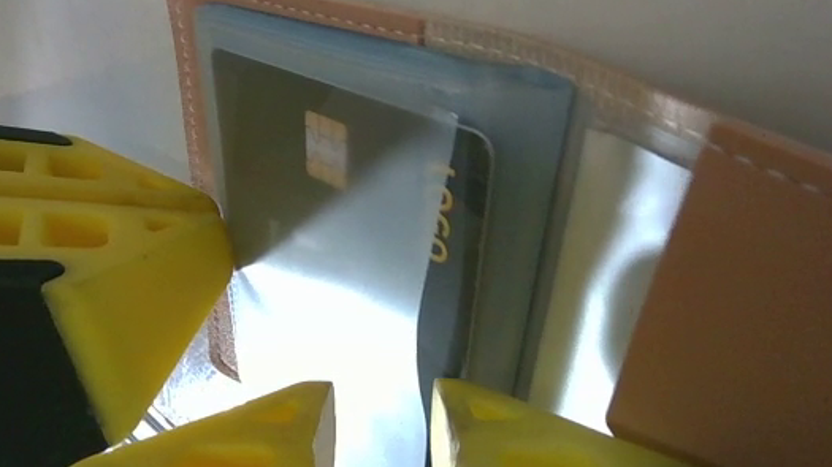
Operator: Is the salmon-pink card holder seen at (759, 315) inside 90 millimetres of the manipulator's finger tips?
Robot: yes
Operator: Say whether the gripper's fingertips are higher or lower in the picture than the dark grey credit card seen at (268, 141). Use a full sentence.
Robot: The gripper's fingertips are lower in the picture.
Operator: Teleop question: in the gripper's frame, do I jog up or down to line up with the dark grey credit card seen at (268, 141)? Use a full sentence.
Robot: To aim directly at the dark grey credit card seen at (268, 141), the end effector must shift, in its own frame, up.
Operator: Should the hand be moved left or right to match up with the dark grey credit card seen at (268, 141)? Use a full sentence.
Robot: In this image, the dark grey credit card seen at (268, 141) sits on the gripper's left.
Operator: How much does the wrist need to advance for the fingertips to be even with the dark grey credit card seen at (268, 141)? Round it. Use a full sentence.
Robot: The forward distance from the fingertips along the approach axis to the dark grey credit card seen at (268, 141) is 3 centimetres.
